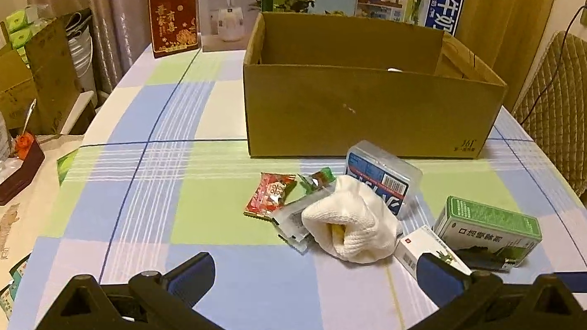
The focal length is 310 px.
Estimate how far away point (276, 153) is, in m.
0.394
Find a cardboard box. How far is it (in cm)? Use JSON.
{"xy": [320, 90], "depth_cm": 33.1}
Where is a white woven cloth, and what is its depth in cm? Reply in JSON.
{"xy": [350, 223], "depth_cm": 26.2}
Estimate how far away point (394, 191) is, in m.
0.324
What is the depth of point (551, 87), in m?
0.769
